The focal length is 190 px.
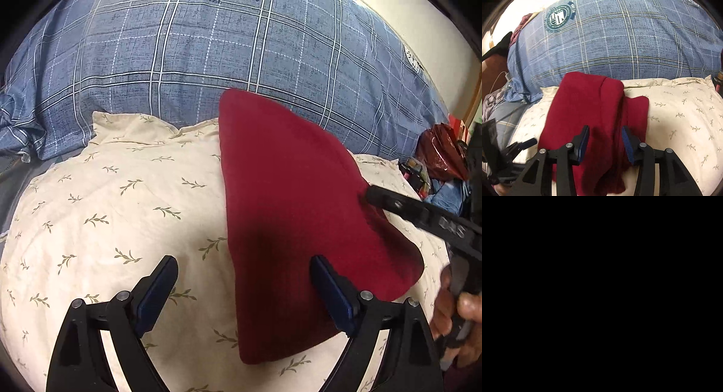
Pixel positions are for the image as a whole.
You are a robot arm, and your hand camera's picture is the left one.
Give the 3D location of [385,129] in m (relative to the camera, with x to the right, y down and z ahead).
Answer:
(0.362, -0.195, 0.340)

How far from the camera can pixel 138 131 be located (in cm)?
22.5

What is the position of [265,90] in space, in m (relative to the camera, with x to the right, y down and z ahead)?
(0.036, -0.186, 0.256)

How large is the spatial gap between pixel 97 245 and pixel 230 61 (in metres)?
0.29

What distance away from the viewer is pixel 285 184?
13.9cm

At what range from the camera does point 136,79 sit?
0.19m

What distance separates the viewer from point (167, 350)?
87mm

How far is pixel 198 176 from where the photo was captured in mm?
194

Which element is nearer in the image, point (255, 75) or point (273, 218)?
point (273, 218)

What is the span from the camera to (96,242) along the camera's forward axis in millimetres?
119

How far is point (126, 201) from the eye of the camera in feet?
0.50

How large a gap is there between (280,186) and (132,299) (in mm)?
121

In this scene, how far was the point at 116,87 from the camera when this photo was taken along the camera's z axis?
18.4 centimetres

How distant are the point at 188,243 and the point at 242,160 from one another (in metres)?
0.08

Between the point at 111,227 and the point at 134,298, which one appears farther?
the point at 111,227

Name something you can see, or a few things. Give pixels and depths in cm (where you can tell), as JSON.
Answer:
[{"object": "bare pillow", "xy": [99, 211], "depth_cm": 13.7}, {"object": "red bag", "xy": [443, 151]}, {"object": "red cloth", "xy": [289, 193], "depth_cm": 13.6}]

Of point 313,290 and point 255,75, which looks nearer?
point 313,290

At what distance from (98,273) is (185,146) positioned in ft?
0.59
